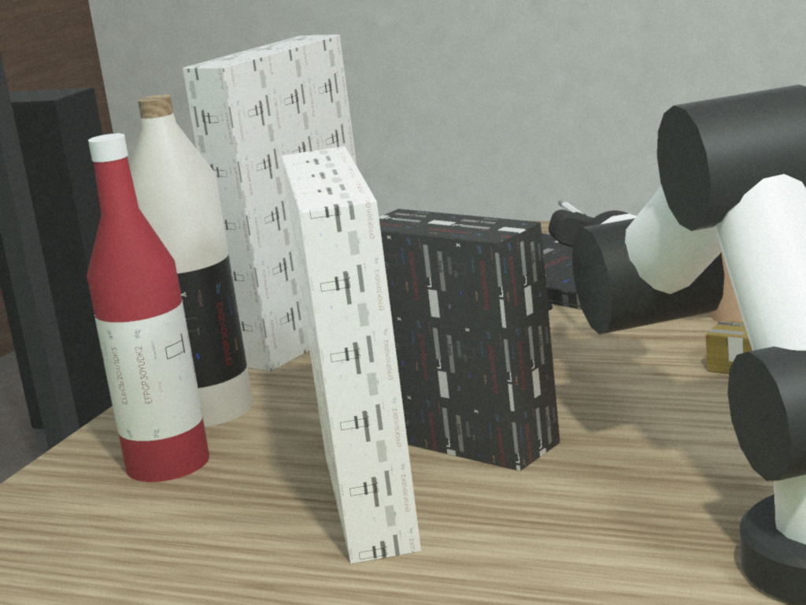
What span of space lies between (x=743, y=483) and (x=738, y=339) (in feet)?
0.731

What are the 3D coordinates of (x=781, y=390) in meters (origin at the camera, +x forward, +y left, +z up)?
(0.850, -0.237, -0.055)

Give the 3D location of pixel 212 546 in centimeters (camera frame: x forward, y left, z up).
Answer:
(107.1, 15.0, -19.2)

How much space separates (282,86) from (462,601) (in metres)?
0.640

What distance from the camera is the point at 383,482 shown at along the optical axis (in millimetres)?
1002

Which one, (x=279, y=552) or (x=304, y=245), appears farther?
(x=279, y=552)

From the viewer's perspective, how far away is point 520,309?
3.624 feet

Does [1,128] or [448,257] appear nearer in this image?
[448,257]

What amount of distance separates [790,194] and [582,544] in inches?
11.75

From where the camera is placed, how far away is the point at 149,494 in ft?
3.856

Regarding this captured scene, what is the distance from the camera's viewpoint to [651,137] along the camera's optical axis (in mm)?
3772

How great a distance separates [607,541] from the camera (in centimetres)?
100.5

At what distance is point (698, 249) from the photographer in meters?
0.993

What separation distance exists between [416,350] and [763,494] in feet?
1.014

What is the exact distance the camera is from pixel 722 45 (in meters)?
3.602

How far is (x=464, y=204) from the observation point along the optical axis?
4.093 metres

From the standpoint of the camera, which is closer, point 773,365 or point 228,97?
point 773,365
